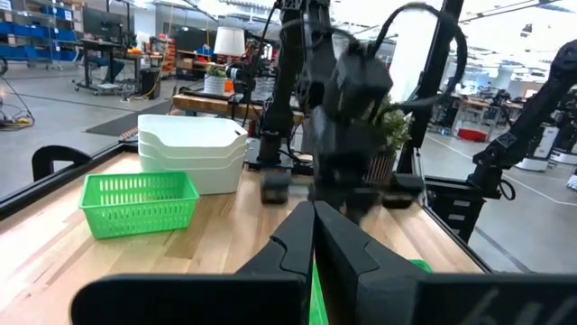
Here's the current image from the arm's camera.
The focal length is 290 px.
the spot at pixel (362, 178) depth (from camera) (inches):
13
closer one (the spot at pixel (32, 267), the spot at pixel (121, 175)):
spot at pixel (32, 267)
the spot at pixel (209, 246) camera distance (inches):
17
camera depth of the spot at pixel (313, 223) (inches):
3
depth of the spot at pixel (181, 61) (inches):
184
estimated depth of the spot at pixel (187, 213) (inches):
18
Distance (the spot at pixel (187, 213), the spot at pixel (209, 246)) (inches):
3
